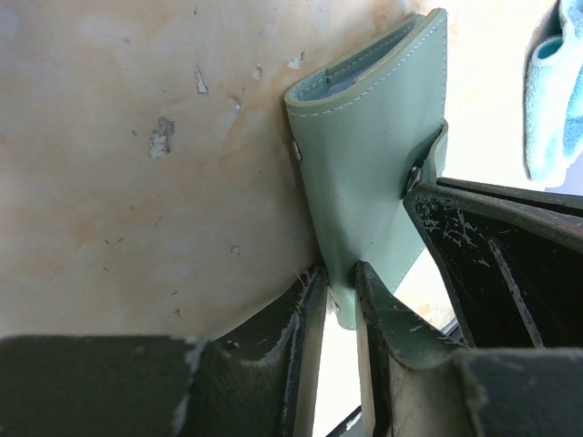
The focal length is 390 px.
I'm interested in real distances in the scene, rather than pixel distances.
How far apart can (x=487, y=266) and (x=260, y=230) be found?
69 mm

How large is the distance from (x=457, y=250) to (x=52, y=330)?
10.9cm

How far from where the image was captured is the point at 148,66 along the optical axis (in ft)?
0.266

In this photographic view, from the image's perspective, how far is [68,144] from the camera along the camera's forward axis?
0.076 m

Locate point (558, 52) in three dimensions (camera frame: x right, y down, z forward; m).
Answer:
(0.182, -0.114, 0.248)

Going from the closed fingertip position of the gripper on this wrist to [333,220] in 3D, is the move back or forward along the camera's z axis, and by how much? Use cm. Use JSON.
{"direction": "back", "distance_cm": 2.0}

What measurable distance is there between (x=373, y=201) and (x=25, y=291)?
100 mm

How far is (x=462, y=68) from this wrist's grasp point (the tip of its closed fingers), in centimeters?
12.3

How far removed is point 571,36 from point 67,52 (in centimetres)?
31.4

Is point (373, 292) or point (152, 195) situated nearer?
point (152, 195)

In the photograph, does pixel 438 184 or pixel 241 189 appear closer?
pixel 241 189

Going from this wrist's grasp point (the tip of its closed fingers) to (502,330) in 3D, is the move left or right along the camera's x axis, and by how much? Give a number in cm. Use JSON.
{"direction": "right", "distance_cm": 4.6}

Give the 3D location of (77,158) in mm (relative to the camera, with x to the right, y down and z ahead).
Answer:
(-40, -11, 78)

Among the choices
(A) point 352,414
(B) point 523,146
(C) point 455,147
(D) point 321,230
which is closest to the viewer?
(D) point 321,230

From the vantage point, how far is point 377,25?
128 millimetres

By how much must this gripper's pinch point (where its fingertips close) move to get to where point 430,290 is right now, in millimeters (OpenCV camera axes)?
(85, 33, 129)

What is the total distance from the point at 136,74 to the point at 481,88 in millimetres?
201

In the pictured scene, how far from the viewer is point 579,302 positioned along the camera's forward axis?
8.7 cm

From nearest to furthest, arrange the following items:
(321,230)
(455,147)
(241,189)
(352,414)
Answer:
(241,189) < (321,230) < (455,147) < (352,414)

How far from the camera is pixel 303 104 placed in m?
0.104

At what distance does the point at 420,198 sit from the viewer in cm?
13.4

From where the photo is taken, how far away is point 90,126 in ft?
0.254

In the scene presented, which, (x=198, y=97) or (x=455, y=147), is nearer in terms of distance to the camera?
(x=198, y=97)

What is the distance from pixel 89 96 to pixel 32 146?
0.043 feet

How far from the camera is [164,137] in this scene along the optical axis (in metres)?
0.089

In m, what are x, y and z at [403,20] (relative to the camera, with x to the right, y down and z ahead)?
(0.040, -0.071, 0.136)

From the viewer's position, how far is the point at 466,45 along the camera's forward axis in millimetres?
183
